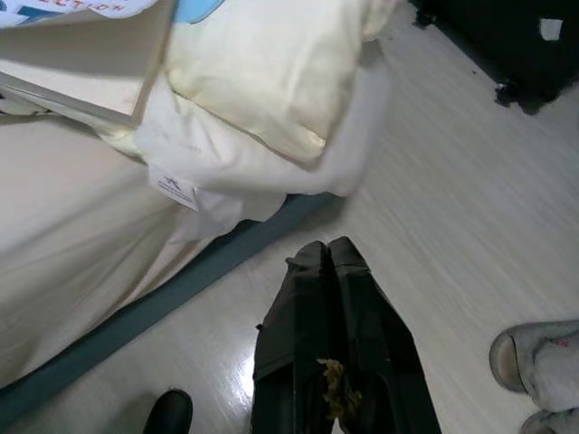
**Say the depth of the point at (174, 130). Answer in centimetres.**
25.9

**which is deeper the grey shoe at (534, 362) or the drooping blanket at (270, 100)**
grey shoe

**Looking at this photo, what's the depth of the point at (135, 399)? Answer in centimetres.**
62.3

